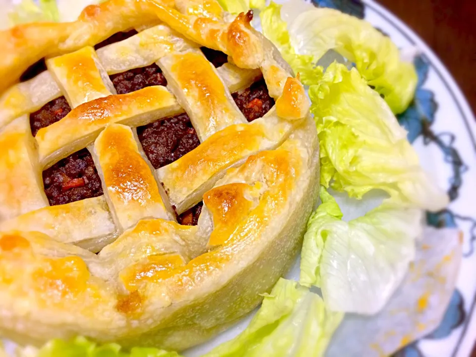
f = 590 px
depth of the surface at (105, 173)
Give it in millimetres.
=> 233 mm.
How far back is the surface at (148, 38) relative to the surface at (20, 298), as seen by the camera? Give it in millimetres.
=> 61 mm.
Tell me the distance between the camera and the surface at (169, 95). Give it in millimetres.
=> 256 mm.
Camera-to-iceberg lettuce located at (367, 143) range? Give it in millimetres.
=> 265 mm.
